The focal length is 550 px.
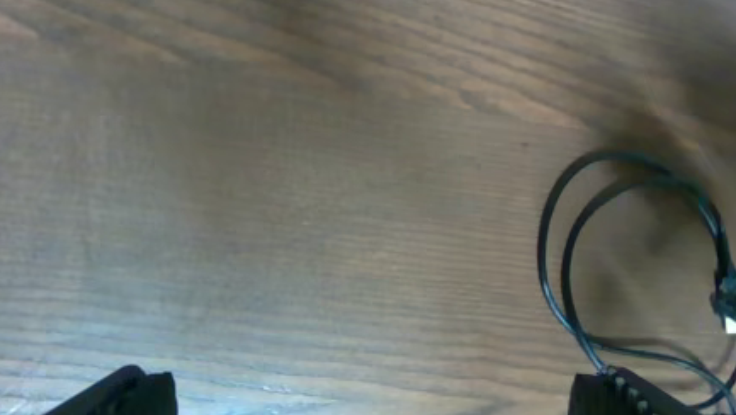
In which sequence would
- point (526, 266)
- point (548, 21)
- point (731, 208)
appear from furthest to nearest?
point (731, 208) > point (548, 21) > point (526, 266)

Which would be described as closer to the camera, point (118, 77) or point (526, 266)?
point (118, 77)

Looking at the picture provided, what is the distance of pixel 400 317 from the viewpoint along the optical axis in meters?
0.325

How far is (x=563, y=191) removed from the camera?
36.8 cm

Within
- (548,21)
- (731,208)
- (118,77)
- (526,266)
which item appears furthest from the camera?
(731,208)

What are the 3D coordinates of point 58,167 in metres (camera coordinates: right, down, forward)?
(-0.157, -0.020, 0.282)

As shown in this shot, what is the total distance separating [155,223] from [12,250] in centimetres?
6.7

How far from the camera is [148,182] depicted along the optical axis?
0.294 metres

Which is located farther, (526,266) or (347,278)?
(526,266)

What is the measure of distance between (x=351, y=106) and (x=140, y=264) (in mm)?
147

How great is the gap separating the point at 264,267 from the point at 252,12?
0.147 m

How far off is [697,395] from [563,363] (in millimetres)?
113

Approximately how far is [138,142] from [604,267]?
301mm

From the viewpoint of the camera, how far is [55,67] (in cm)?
28.7

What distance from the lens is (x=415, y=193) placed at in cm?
33.7

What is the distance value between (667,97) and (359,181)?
24.8cm

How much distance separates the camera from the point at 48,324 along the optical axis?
27.3 centimetres

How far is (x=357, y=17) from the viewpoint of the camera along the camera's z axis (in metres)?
0.340

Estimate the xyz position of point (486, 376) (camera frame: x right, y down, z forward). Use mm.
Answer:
(73, 103, 336)

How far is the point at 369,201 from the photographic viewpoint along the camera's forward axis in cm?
32.8

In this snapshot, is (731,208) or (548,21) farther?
(731,208)

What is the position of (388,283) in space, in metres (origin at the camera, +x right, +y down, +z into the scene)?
(0.012, 0.044, 0.325)

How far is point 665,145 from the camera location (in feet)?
1.306
